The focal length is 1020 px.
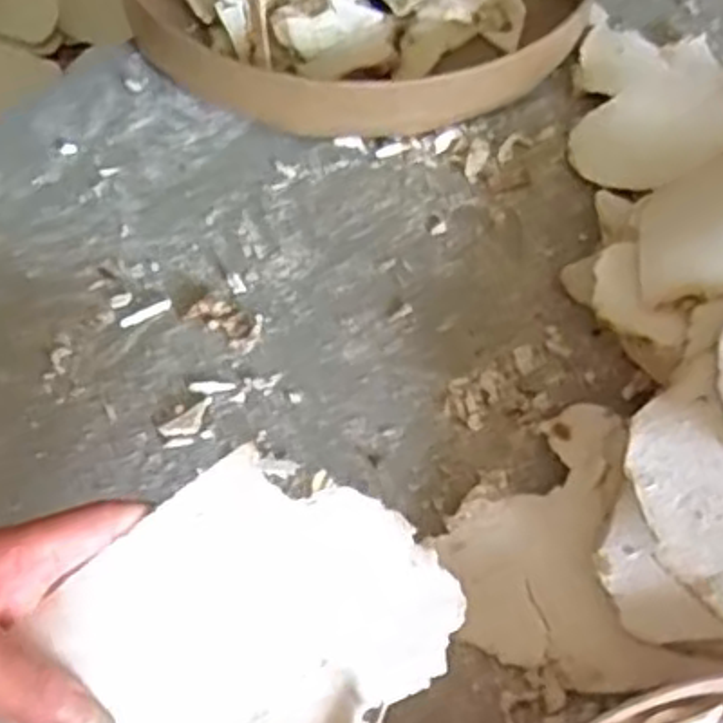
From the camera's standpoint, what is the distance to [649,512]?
41.2cm

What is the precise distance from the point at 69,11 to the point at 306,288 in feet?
2.411

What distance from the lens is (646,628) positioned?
0.413 meters

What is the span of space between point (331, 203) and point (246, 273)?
68mm

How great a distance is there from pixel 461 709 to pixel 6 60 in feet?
2.737

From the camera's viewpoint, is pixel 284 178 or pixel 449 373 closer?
pixel 449 373

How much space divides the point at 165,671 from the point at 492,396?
21.8cm

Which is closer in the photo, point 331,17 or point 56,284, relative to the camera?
point 56,284

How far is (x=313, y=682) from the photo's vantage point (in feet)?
1.148

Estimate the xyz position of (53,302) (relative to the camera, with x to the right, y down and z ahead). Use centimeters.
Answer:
(-16.3, -3.1, 52.6)

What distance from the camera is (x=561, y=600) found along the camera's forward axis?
42.3 cm

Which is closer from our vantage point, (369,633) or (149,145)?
(369,633)

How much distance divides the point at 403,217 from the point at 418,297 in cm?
5.5

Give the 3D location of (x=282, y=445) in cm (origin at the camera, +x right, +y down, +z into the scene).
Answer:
(-3.8, 4.0, 48.3)

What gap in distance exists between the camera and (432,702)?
1.362 ft

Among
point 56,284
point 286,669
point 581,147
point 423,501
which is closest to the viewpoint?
point 286,669

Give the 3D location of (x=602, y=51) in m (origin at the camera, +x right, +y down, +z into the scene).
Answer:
(0.143, -0.185, 0.621)

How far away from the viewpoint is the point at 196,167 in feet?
1.897

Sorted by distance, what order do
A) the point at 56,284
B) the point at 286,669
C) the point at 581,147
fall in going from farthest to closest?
1. the point at 581,147
2. the point at 56,284
3. the point at 286,669

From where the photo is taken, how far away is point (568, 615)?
16.60 inches

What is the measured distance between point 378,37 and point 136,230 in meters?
0.191

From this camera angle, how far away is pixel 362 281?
0.535 m

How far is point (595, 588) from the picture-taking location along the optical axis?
420 mm
